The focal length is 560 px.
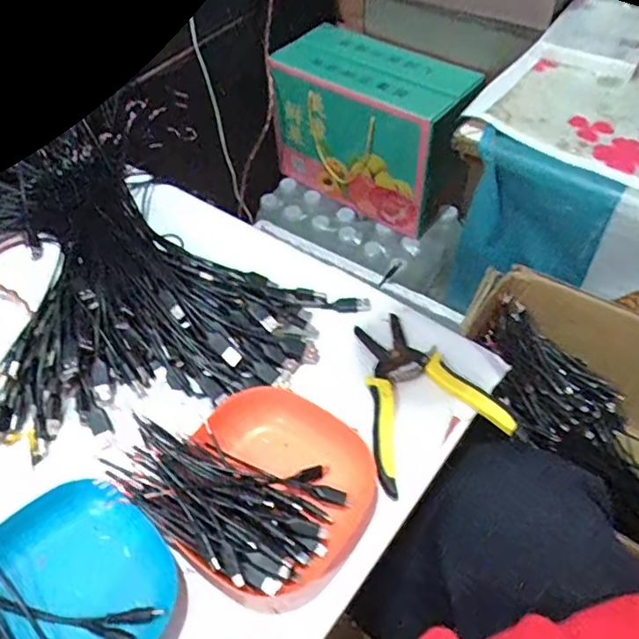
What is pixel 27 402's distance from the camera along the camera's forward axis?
0.47 m

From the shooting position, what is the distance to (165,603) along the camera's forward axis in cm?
37.3

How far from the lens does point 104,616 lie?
0.37 metres

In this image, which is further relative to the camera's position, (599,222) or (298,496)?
(599,222)

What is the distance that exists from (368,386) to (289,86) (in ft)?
2.05

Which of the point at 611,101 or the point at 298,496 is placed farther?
the point at 611,101

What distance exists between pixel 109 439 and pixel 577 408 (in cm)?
50.1

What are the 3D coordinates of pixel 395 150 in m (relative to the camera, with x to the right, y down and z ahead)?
(0.117, -0.261, 0.868)

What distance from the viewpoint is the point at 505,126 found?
646mm

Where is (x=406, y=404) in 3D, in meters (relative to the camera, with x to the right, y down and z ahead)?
(0.072, 0.071, 0.468)

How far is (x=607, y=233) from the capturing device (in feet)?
2.10

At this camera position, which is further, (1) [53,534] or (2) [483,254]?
(2) [483,254]

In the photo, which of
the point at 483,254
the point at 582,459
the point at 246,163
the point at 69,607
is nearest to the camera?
the point at 69,607

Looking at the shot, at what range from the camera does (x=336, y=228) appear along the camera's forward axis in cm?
101.4

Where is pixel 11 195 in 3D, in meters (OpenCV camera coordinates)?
(-0.334, -0.134, 0.611)

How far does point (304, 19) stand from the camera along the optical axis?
3.543 feet

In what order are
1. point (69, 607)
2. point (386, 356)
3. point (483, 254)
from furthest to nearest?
point (483, 254) > point (386, 356) > point (69, 607)

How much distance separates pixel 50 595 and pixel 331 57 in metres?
0.82

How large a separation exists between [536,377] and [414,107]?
1.478 ft

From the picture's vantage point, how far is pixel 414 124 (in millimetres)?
820

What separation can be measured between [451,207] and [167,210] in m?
0.53

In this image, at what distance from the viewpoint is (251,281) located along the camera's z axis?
1.740ft

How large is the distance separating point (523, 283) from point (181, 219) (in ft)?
1.39
